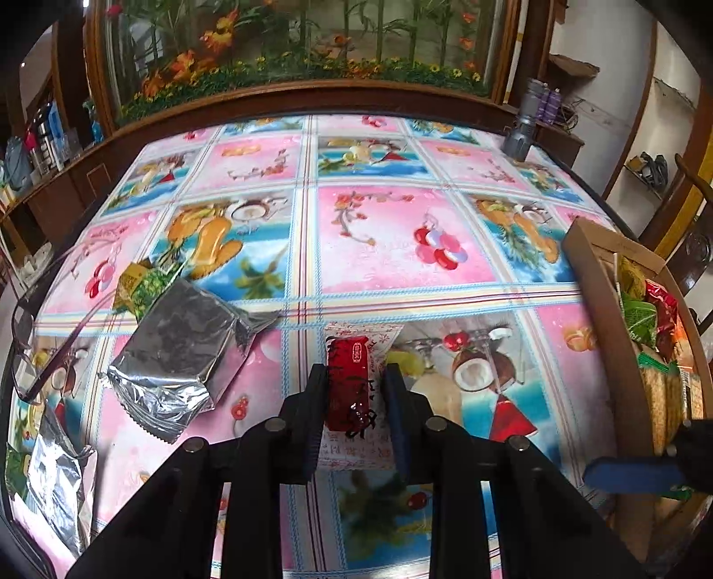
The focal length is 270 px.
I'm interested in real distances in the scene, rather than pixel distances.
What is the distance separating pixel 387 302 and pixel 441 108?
1.22 metres

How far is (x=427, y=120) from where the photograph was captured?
15.56 inches

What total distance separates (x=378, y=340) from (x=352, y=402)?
45 millimetres

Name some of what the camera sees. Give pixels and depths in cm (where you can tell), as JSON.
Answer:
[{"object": "silver foil packet", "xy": [178, 348], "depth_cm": 11.0}, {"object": "cardboard box", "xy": [592, 285]}, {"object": "grey flashlight", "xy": [521, 133], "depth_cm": 32.2}, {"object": "table", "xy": [366, 249], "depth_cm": 19.0}]

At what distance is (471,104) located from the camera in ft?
3.09

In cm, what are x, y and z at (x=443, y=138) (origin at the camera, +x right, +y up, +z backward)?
(13.8, 25.4, -36.1)

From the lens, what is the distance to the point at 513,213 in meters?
0.24

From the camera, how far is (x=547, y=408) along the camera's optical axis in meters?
0.12

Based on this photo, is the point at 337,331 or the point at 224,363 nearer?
the point at 224,363

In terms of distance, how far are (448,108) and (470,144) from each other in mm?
878

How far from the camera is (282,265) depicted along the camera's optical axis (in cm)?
17.7

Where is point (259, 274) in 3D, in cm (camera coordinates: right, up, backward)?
(-6.3, 1.7, -17.2)

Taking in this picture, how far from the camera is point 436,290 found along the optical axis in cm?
17.0

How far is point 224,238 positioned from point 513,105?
1.63 metres

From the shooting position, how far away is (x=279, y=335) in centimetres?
14.5

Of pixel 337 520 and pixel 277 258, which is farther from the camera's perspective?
pixel 277 258

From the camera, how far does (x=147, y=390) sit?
95 millimetres

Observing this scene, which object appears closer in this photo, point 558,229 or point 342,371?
point 342,371
